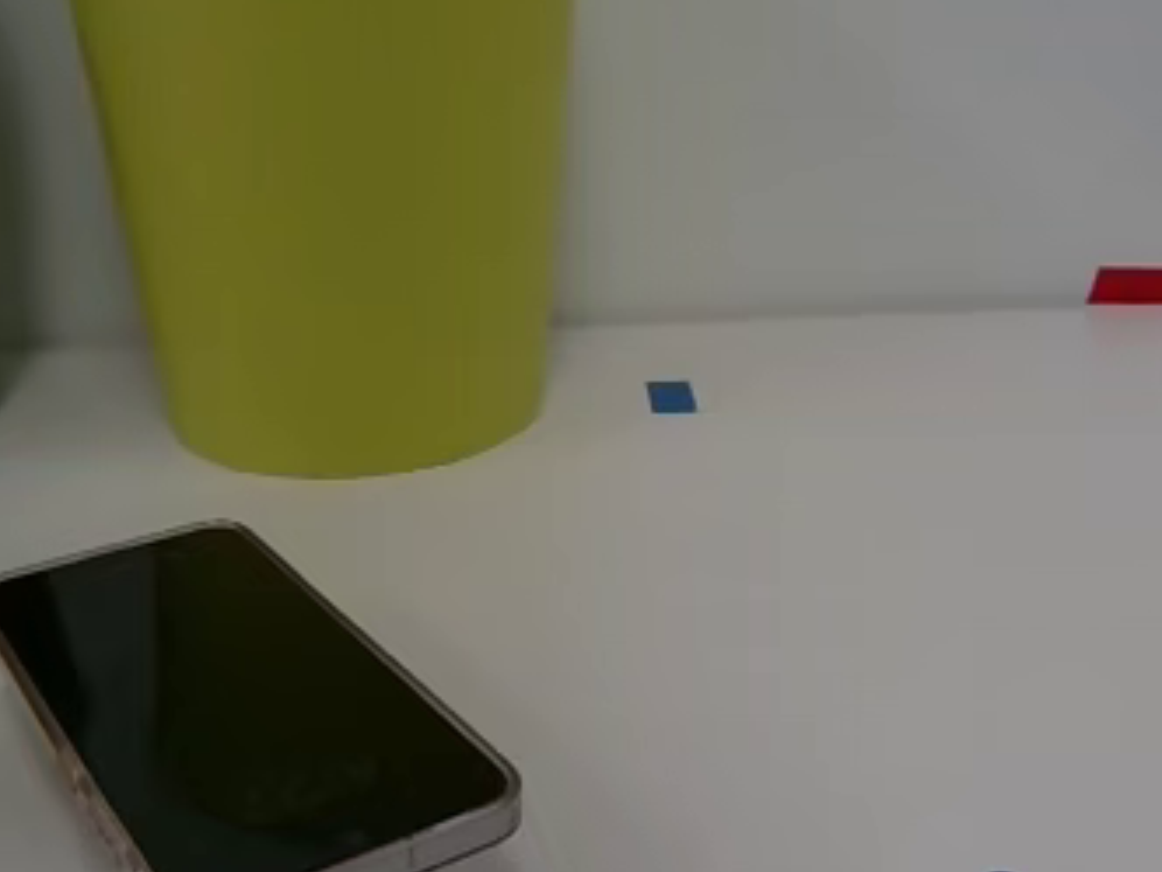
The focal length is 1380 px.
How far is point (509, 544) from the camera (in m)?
0.469
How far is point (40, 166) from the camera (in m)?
0.636
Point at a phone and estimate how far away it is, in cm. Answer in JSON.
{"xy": [232, 744], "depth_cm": 30.2}
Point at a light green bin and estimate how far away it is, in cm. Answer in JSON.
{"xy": [330, 113], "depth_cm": 45.7}
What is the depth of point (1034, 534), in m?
0.463
